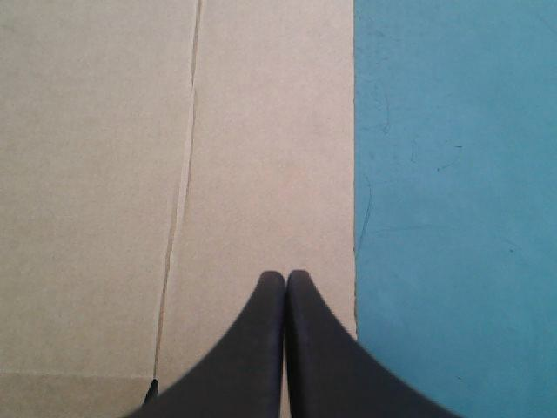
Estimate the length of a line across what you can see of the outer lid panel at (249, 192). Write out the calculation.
True size ~ 9.5 cm
Endpoints: (189, 192), (352, 192)
Size in the image = 352 - 189 = 163 px
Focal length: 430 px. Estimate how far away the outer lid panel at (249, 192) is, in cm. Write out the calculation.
Depth = focal length * true size / size in the image = 430 * 9.5 / 163 = 25.1 cm
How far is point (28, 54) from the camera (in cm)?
28.0
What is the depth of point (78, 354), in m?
0.225
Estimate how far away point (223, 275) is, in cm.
23.6
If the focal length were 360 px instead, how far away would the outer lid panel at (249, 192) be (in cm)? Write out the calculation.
Depth = focal length * true size / size in the image = 360 * 9.5 / 163 = 21.0 cm
